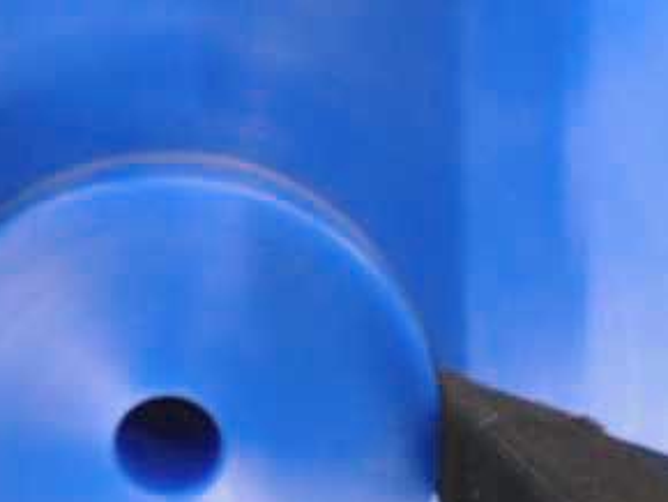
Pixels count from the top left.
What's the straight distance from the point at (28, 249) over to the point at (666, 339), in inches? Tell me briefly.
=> Going straight from the point at (28, 249) to the point at (666, 339) covers 3.0 in.
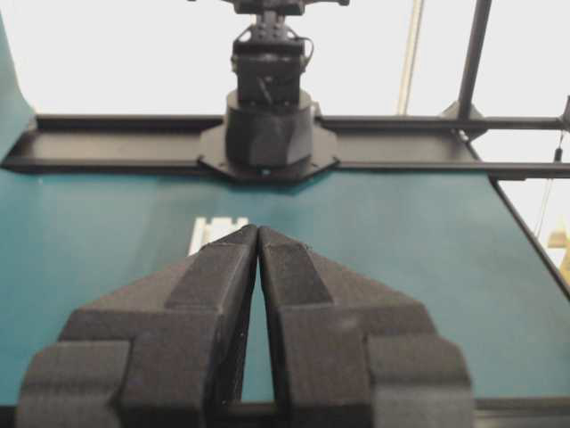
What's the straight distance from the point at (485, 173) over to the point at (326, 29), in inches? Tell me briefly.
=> Going straight from the point at (485, 173) to the point at (326, 29) covers 18.7 in.
